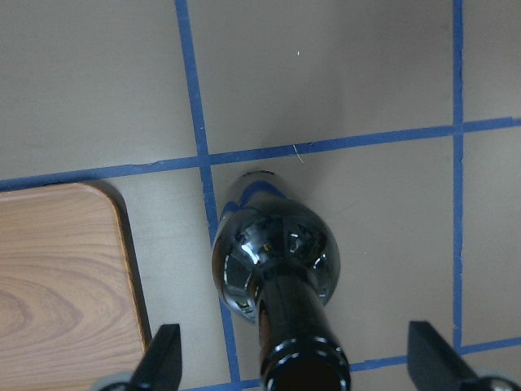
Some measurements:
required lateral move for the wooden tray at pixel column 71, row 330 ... Left.
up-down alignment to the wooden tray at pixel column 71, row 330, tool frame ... 9.6 cm down.
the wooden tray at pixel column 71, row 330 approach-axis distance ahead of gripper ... 20.1 cm.
